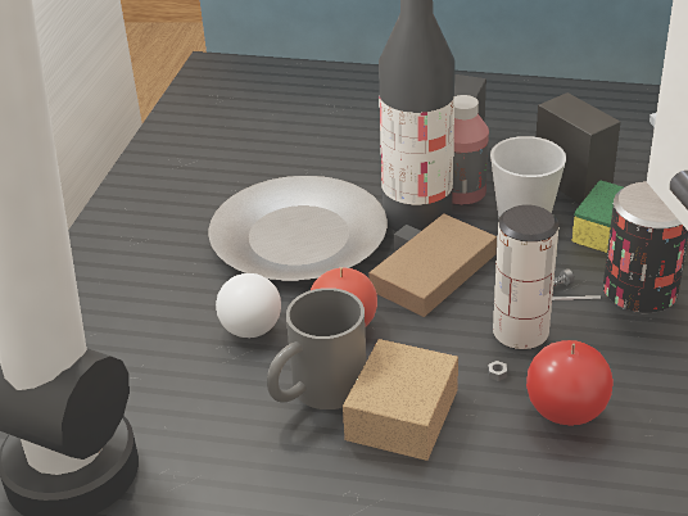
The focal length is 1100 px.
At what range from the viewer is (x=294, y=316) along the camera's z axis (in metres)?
0.962

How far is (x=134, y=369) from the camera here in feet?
3.350

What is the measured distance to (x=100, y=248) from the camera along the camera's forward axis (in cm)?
117.0

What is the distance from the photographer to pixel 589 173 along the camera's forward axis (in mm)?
1170

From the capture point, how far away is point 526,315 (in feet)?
3.228

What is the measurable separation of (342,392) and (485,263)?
0.246 m

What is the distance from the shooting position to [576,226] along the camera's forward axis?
112.6cm

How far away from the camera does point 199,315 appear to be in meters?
1.077

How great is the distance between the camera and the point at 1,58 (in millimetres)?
689

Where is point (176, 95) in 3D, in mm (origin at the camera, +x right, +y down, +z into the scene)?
(-214, -209, 1424)

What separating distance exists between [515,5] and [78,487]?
902mm

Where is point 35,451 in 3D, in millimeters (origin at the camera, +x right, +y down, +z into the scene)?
(-237, 148, 866)

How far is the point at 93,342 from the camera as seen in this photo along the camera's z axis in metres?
1.053

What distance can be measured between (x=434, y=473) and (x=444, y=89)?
1.249 feet

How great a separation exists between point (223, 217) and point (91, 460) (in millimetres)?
364

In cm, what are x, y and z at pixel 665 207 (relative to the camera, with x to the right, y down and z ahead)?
(29.8, -4.7, 99.8)
